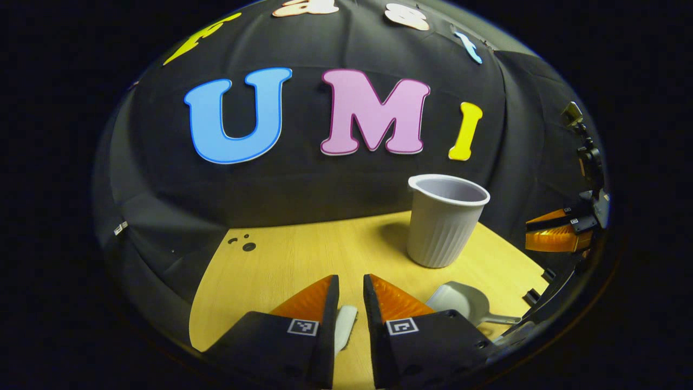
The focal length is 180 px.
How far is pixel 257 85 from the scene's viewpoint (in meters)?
0.329

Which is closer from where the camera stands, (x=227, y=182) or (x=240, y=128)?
(x=240, y=128)

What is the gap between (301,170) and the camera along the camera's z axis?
529 millimetres

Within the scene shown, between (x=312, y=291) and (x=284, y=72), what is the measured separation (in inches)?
21.11

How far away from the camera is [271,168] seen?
1.628 ft

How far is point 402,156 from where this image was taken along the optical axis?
22.87 inches

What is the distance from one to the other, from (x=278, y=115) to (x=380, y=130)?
12.32 inches

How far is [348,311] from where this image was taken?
0.299 m

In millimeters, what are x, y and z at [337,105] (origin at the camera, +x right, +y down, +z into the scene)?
(-29, -299, 429)

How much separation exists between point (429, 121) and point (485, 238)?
0.633m

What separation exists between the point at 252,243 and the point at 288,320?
63.4 cm

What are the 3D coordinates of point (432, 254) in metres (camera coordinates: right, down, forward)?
(0.244, 0.185, 0.431)

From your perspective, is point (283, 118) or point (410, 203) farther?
point (410, 203)

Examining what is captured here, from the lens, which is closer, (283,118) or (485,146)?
(283,118)

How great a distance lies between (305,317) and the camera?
0.077 m

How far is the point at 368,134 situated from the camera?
19.77 inches

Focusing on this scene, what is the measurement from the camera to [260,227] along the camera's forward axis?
0.689m

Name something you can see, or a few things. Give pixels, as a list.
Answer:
- small broom [345,324]
